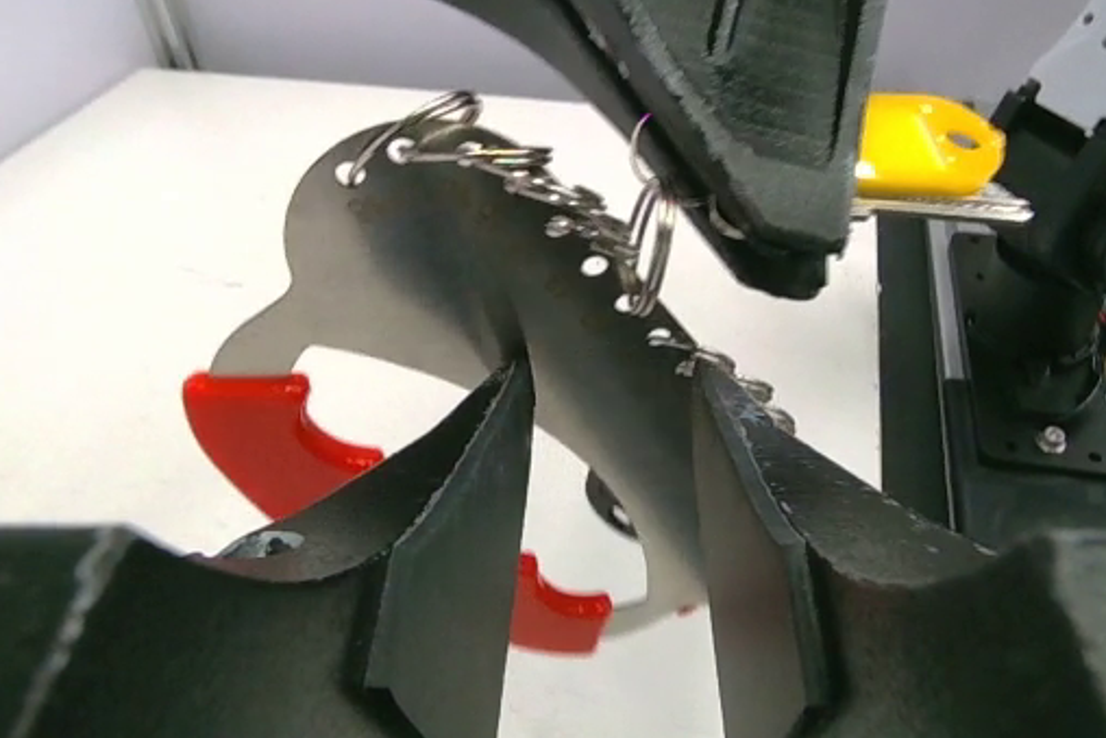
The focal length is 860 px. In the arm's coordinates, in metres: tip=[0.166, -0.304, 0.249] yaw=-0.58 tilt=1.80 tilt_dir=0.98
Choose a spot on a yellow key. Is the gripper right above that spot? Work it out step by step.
Yellow key: at (926, 149)
Going straight down, the gripper lands at: (609, 381)
Error right in the picture ≈ 0.053 m
Error up in the picture ≈ 0.013 m
Picture right, in the arm's axes = (cos(yaw), sin(yaw)) = (cos(-0.58), sin(-0.58)) = (0.836, -0.548)
Picture up, in the arm's axes = (-sin(yaw), cos(yaw)) = (0.548, 0.836)
Move = error right × picture right + error up × picture up = 0.053 × (0.836, -0.548) + 0.013 × (0.548, 0.836) = (0.051, -0.018) m
Target = tip + move = (0.166, -0.304) + (0.051, -0.018) = (0.217, -0.322) m
Length of the move = √(0.051² + (-0.018)²) = 0.054 m
Lined up (within 0.02 m)? 0.054 ≥ 0.02, so no
